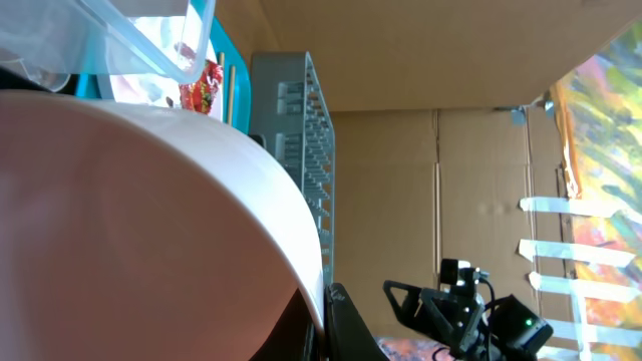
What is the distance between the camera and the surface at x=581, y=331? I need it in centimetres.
Approx. 105.5 centimetres.
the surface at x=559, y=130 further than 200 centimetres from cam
No.
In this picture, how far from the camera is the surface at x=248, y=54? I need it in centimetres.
Approx. 57.7 centimetres.
